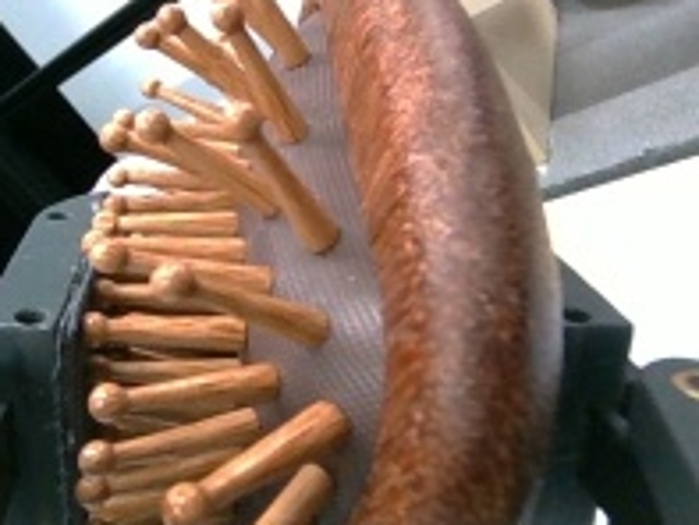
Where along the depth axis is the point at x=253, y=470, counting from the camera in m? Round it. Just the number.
0.08
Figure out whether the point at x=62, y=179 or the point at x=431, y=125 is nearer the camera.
point at x=431, y=125
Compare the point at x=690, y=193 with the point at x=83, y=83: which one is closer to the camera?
point at x=690, y=193
